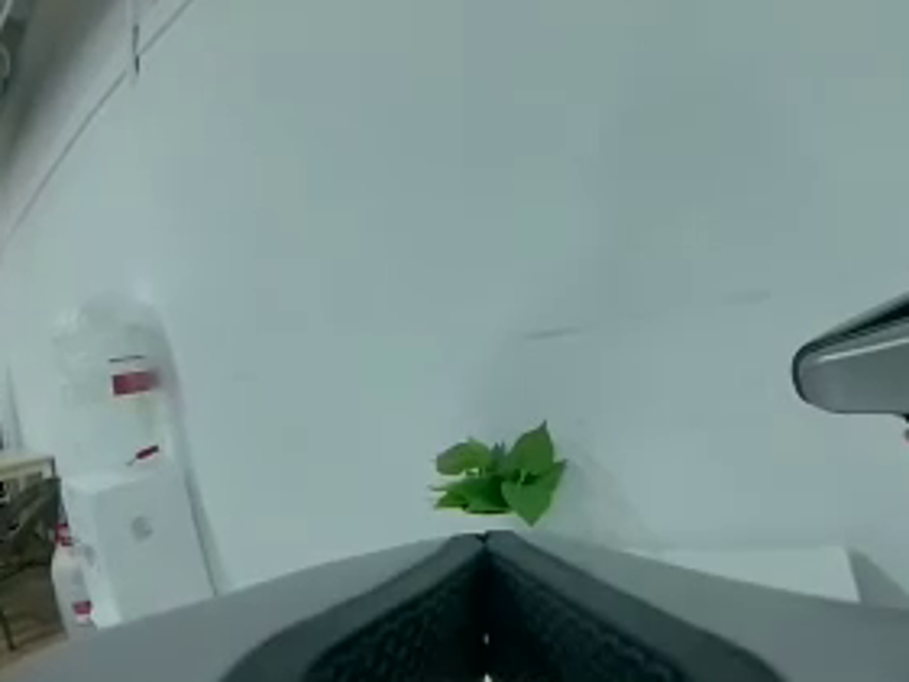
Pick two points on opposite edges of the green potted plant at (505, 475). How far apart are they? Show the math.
True span ≈ 16.8 cm
Opposite edges: (438, 475), (564, 475)
Span in pixels = 564 − 438 = 126 px
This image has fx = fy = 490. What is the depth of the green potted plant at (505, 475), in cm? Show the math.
Depth = focal length × true span / span in pixels = 490 × 16.8 / 126 = 65.3 cm
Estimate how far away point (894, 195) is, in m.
0.446
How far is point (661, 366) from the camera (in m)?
0.594
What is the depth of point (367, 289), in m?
0.842
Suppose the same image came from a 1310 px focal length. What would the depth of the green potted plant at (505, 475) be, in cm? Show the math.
Depth = focal length × true span / span in pixels = 1310 × 16.8 / 126 = 174.7 cm
